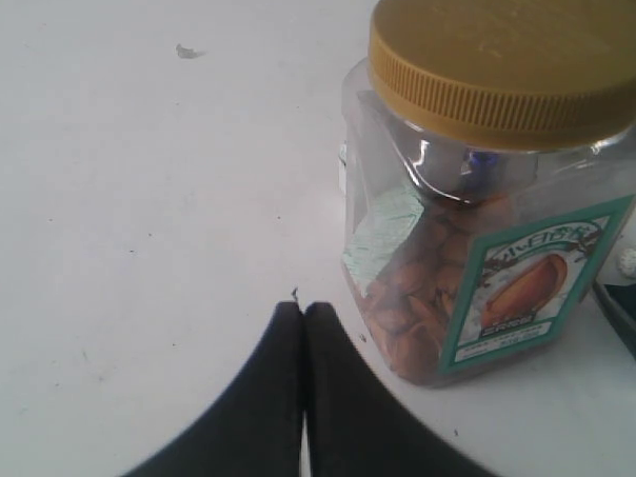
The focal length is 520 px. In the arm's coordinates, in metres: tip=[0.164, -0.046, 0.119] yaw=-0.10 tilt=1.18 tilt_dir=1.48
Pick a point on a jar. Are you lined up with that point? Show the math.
Jar: at (490, 103)
Spot straight below the gripper: below the picture
Offset right in the picture ≈ 0.050 m
Offset up in the picture ≈ 0.053 m
Picture right, in the arm's axes = (cos(yaw), sin(yaw)) = (cos(-0.10), sin(-0.10)) = (0.995, -0.100)
Picture up, in the arm's axes = (-sin(yaw), cos(yaw)) = (0.100, 0.995)
Move = offset right * picture right + offset up * picture up = 0.050 * (0.995, -0.100) + 0.053 * (0.100, 0.995) = (0.055, 0.048) m
New position = tip + move = (0.164, -0.046) + (0.055, 0.048) = (0.219, 0.002) m
Distance to move = sqrt(0.055^2 + 0.048^2) = 0.073 m
Lined up (within 0.02 m)? 0.073 >= 0.02, so no
